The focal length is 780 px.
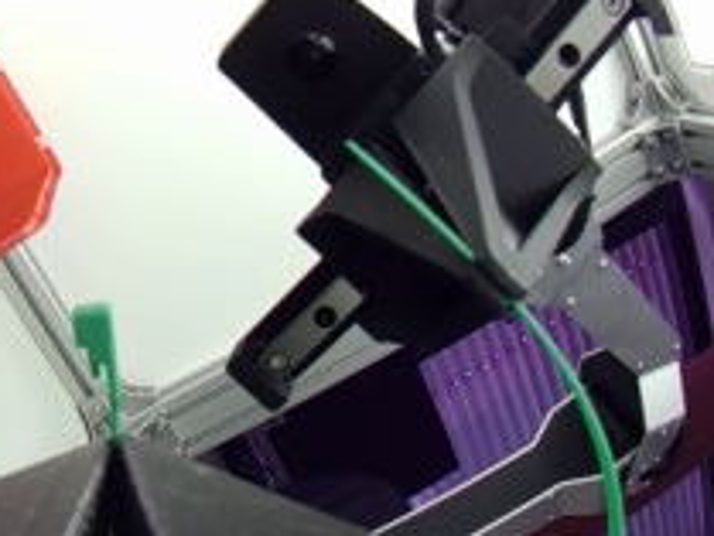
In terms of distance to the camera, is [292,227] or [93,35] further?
[292,227]

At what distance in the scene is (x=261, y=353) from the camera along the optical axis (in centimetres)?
22.8

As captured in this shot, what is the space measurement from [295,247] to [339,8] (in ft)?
2.054

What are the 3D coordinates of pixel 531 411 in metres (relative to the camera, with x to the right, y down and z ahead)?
(0.730, 0.568, 3.082)

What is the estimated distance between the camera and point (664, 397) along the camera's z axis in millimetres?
486

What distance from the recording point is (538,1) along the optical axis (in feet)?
0.871

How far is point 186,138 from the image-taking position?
0.773 meters

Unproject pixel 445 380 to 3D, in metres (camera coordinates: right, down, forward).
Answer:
(0.349, 0.420, 2.929)

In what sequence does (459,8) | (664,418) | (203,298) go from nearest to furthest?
(459,8), (664,418), (203,298)

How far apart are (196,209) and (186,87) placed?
0.129 m

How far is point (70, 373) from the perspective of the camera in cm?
77.0

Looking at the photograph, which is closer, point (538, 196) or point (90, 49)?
point (538, 196)

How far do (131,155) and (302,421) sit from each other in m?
1.402

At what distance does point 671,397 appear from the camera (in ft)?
1.602

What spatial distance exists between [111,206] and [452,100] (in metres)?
0.654

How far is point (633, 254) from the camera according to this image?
298.6cm

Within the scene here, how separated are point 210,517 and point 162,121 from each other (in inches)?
28.97

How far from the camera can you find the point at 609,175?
895 millimetres

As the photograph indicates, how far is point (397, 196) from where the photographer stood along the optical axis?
7.03 inches

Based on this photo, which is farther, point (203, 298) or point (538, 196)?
point (203, 298)

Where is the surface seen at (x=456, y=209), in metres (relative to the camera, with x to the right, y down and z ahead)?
(0.019, -0.011, 0.147)

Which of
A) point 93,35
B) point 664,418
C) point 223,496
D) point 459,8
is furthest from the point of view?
point 93,35

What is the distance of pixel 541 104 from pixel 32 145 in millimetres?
533
